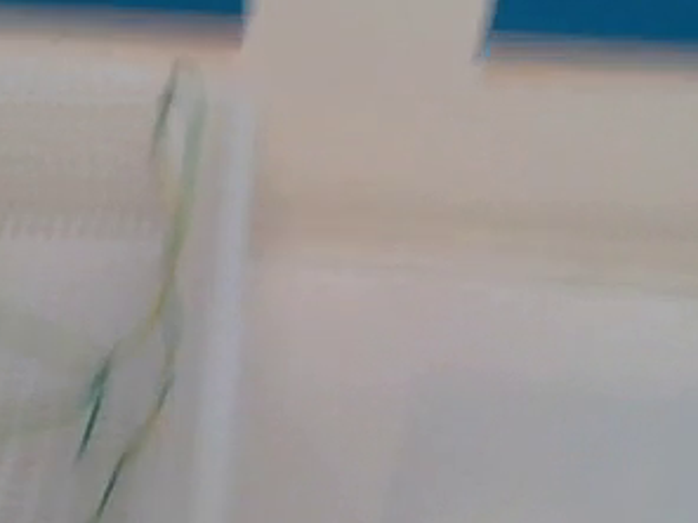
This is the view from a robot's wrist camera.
Which one is less deep in the scene, the surface at column 199, row 479 or the white slatted plastic basket at column 225, row 345?
Answer:
When the surface at column 199, row 479 and the white slatted plastic basket at column 225, row 345 are compared by distance to the camera, the closer is the surface at column 199, row 479.
From this vantage point, how far off is the surface at column 170, row 290?
Answer:
In camera coordinates, the surface at column 170, row 290 has a depth of 20.4 inches.
Checking: how far is the surface at column 227, row 314 from my camera right now?
Answer:
The z-distance from the camera to the surface at column 227, row 314 is 14.6 inches.
how far apart the white slatted plastic basket at column 225, row 345 and the surface at column 227, row 314
Answer:
As the crow flies, the white slatted plastic basket at column 225, row 345 to the surface at column 227, row 314 is 0.7 inches.
